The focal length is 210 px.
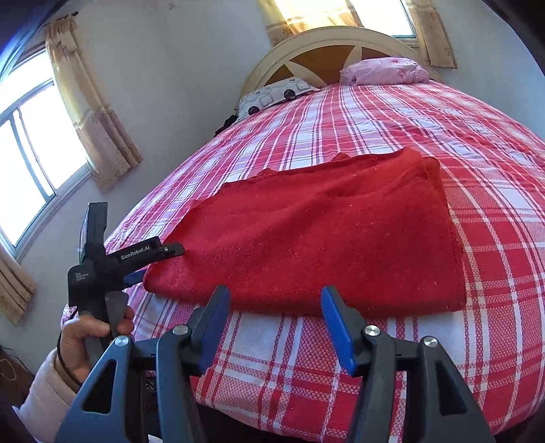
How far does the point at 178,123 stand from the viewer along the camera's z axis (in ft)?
5.553

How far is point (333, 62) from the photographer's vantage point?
1.206 m

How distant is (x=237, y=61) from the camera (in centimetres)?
140.6

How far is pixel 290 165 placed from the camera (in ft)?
1.335

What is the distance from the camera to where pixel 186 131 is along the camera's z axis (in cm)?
178.8

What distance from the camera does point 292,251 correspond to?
20.3 centimetres

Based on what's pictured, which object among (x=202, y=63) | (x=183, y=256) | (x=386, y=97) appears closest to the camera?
(x=183, y=256)

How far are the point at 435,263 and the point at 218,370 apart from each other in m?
0.203

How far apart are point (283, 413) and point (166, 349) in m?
0.110

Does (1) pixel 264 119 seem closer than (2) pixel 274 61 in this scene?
Yes

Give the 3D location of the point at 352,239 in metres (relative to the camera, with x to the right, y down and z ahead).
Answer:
(0.069, 0.005, 0.179)

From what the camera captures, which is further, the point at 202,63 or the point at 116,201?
the point at 202,63

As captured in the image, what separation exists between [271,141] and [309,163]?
224mm

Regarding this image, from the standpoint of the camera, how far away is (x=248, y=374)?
0.465ft

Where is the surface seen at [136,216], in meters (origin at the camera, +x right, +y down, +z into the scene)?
(-0.460, -0.061, 0.586)

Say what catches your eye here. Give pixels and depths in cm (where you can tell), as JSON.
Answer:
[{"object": "pink pillow", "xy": [384, 69]}, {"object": "cream headboard", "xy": [327, 41]}, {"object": "patterned grey pillow", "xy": [272, 93], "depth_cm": 119.5}, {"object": "red fleecy cloth", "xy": [323, 238], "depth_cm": 19.7}]

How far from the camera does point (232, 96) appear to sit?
1.677 meters

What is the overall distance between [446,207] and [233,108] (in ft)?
6.873
